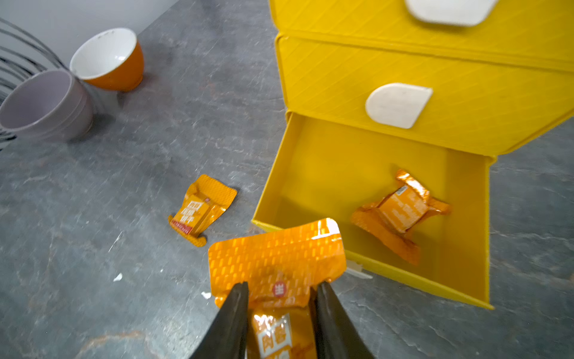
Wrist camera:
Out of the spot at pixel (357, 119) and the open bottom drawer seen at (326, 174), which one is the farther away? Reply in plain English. Measured from the camera, the farther of the spot at pixel (357, 119) and the open bottom drawer seen at (326, 174) is the open bottom drawer seen at (326, 174).
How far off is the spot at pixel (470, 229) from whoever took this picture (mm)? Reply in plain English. The distance from the camera to the spot at pixel (470, 229) is 172 millimeters.
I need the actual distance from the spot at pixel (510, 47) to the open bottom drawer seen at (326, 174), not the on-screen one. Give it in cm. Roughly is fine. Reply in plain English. The straight-line distance between the spot at pixel (510, 47) and the open bottom drawer seen at (326, 174) is 17 centimeters.
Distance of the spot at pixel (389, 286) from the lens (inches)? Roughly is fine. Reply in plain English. From where the picture was taken, the spot at pixel (389, 286) is about 8 inches away.
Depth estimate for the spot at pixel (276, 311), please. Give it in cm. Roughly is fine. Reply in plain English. The depth of the spot at pixel (276, 311) is 8 centimeters.
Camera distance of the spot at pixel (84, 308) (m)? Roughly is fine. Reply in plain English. From the viewpoint of this photo, the spot at pixel (84, 308) is 0.23 meters away.
